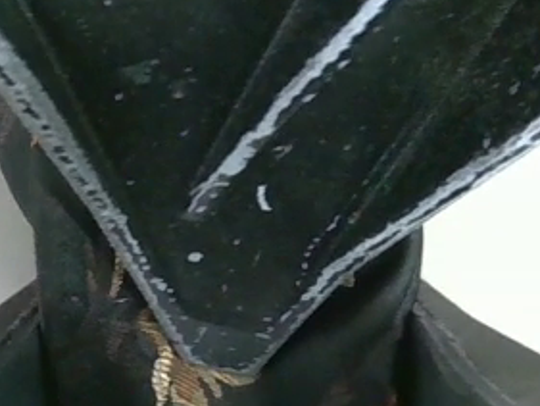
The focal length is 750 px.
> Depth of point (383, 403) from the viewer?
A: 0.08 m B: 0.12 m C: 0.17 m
B
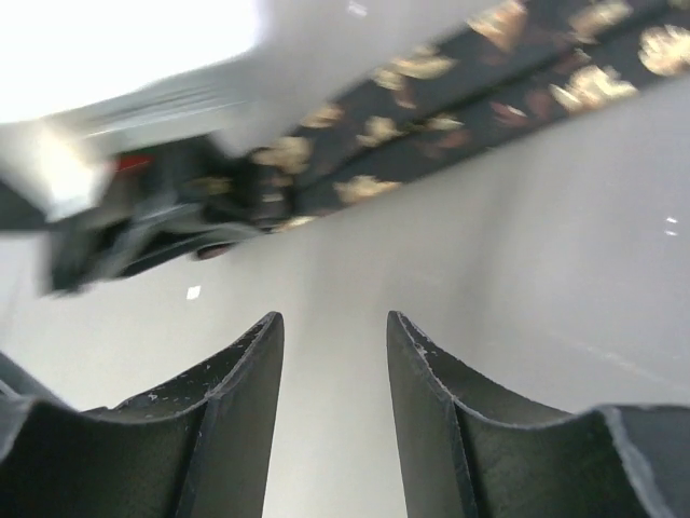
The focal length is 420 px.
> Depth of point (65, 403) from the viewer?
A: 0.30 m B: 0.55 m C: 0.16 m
A
